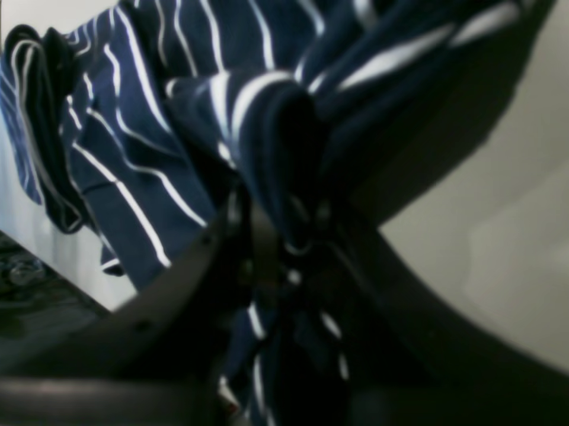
<question>Depth to point (264, 223), please.
Options: 66 millimetres | 96 millimetres</question>
<answer>96 millimetres</answer>
<question>What's the depth of point (149, 314) in this frame?
Options: 91 millimetres | 61 millimetres</question>
<answer>61 millimetres</answer>
<question>Range to point (264, 260)?
Options: 212 millimetres | 98 millimetres</question>
<answer>98 millimetres</answer>
